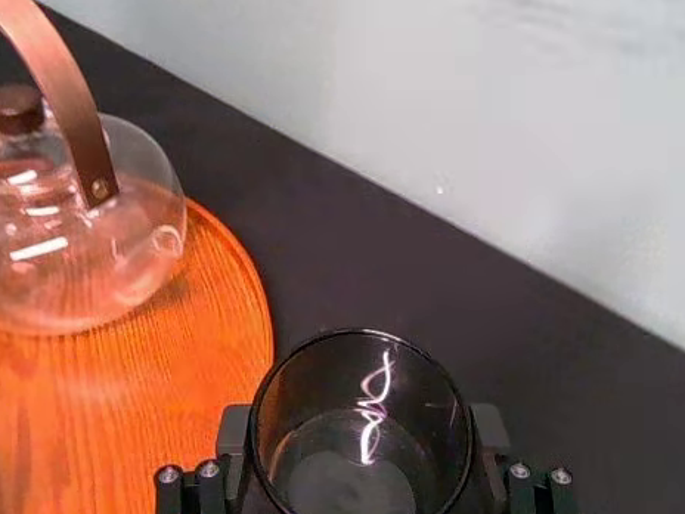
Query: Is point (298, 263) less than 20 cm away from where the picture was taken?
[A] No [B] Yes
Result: [A]
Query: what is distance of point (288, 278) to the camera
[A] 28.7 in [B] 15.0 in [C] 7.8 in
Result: [B]
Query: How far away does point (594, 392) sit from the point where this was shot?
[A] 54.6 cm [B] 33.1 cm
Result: [B]
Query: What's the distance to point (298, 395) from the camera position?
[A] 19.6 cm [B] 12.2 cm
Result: [A]
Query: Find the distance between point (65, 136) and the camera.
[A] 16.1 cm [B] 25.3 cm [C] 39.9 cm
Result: [B]
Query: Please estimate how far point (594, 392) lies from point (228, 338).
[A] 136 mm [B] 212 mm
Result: [B]
